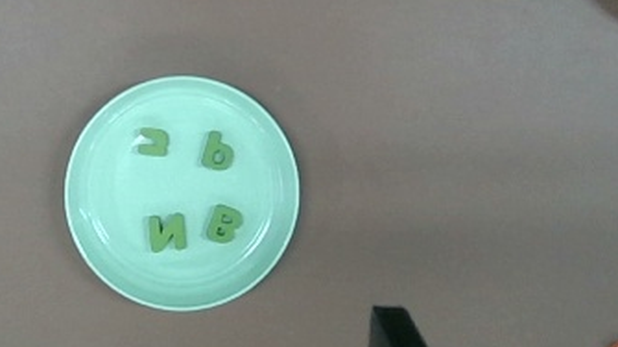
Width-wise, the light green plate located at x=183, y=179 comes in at 19.9 cm.
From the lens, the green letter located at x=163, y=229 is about 62.5 cm away.
